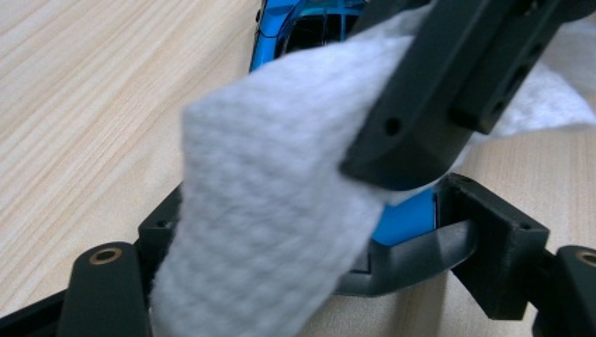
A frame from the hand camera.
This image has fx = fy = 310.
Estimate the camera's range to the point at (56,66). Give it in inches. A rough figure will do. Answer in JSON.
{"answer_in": 6}
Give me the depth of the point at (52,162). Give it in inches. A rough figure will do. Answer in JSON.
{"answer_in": 5}
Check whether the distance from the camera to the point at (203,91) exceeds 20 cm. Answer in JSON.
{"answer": false}
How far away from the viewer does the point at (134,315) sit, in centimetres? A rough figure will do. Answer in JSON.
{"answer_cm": 5}
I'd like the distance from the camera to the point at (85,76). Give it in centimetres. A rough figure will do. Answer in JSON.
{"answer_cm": 14}
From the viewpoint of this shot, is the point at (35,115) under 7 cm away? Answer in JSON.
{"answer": false}
